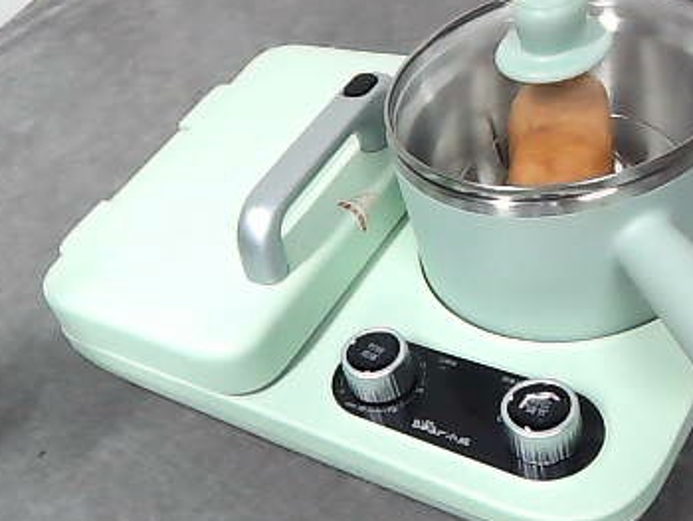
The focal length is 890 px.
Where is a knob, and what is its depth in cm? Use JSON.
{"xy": [377, 363], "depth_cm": 42.0}
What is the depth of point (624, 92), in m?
0.423
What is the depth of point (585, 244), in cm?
37.0
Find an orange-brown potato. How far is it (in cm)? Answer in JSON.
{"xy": [557, 125], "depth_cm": 39.4}
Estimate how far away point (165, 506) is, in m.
0.496
